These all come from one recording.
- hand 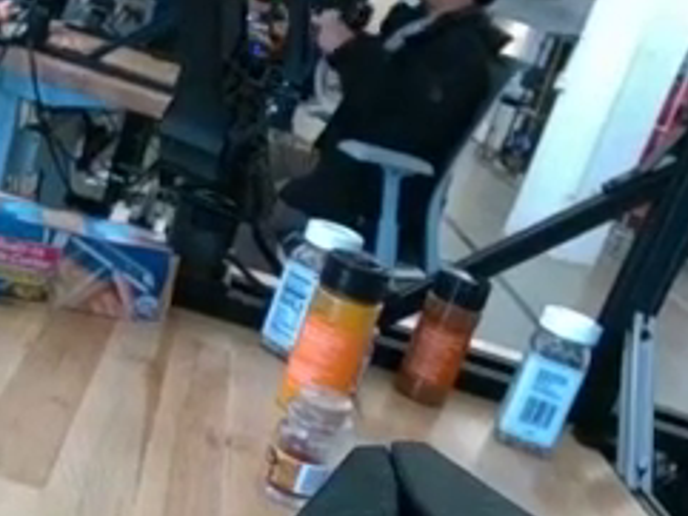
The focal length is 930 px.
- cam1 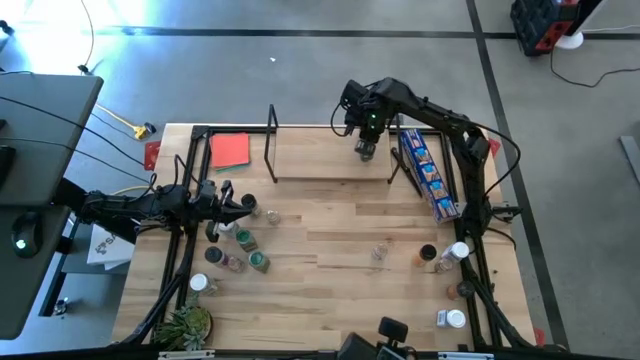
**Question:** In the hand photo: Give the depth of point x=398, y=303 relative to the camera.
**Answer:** About 79.7 cm from the camera.

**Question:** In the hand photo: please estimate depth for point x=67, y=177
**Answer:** 228.2 cm from the camera.

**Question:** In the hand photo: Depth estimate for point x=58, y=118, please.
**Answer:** The camera is 248.1 cm from point x=58, y=118.

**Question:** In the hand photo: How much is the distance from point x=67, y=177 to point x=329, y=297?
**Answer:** I get 181.7 cm.

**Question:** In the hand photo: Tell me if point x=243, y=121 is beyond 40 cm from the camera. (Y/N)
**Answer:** Y.

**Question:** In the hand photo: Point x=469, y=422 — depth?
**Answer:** Somewhere near 71.9 cm.

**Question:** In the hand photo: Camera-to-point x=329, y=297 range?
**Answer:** About 61.2 cm.

